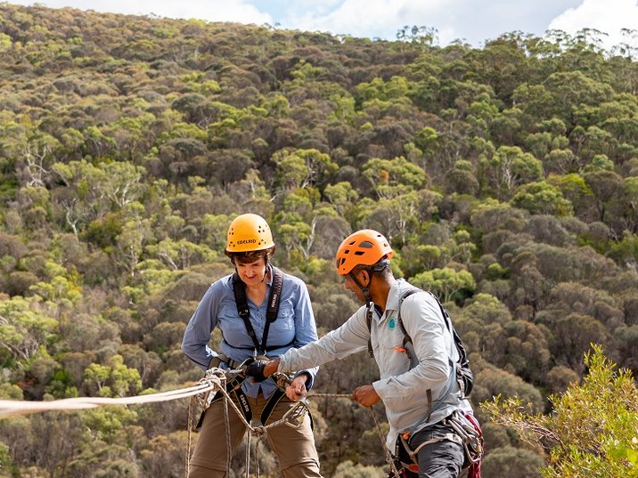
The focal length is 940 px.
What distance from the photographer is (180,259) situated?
38846 millimetres

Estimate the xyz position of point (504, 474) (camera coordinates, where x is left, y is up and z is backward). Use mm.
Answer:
(-4115, -5269, -21569)

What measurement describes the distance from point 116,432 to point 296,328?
72.0 ft

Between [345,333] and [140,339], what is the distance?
90.6 ft

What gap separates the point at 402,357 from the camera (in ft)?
14.4

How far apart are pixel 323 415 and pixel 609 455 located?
68.4ft

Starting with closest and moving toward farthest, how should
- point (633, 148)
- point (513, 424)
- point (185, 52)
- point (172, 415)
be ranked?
point (513, 424) → point (172, 415) → point (633, 148) → point (185, 52)

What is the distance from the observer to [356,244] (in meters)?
4.52

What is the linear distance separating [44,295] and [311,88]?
1077 inches

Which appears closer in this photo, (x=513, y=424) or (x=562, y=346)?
(x=513, y=424)

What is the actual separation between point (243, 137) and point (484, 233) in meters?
16.6

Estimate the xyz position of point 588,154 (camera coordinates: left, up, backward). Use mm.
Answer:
(-13237, 4210, -47669)

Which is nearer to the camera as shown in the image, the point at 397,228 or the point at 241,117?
the point at 397,228

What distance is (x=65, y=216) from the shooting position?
149 ft

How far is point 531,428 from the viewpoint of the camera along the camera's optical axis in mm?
8672

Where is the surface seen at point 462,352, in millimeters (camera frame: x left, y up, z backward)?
(-680, -542, -4566)

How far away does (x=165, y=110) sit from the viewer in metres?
56.4

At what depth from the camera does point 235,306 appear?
16.6ft

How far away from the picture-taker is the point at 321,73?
203ft

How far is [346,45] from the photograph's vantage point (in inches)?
2876

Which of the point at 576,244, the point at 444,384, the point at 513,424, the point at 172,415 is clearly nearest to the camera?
the point at 444,384

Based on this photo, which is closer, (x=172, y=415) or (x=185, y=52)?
(x=172, y=415)

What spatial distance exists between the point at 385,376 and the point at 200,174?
45493 mm
